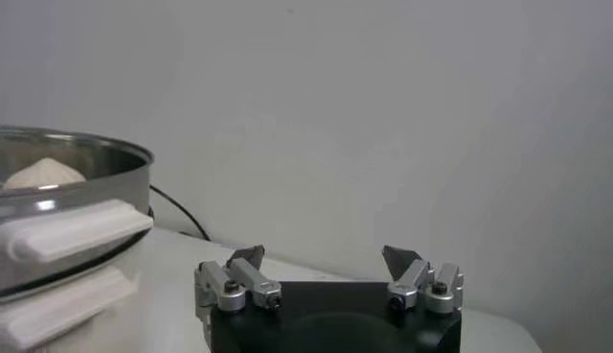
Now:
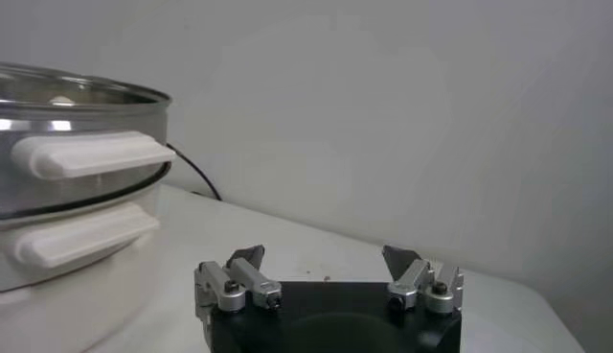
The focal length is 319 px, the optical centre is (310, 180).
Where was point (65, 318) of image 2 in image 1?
out of view
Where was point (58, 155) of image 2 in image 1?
[37, 239]
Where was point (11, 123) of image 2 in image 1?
out of view
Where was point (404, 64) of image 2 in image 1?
[381, 108]
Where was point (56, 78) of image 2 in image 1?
[42, 136]
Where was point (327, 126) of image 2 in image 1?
[310, 167]
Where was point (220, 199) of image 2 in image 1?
[208, 238]
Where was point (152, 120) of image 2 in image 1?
[134, 185]
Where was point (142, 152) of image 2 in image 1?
[122, 224]
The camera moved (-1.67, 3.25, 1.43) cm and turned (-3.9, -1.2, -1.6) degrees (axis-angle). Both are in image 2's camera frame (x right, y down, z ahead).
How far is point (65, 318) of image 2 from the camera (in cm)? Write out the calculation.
Same point in image 1: out of view, so can't triangulate
Estimated depth ≈ 24.5 cm
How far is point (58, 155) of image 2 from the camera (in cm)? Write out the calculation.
Same point in image 1: (37, 239)
Lens distortion: small
With the camera's turn undone = (37, 239) rotated by (3.9, 1.2, 1.6) degrees = (50, 209)
Shift in y = 209 - 155 = 54 px
Pixels from centre = 209 - 180 = 29 px
Depth = (focal length × move down - pixels from centre × move ahead) / shift = (319 × 3.25 - 29 × 1.43) / 54 = (1036.75 - 41.47) / 54 = 995.28 / 54 = 18.4 cm
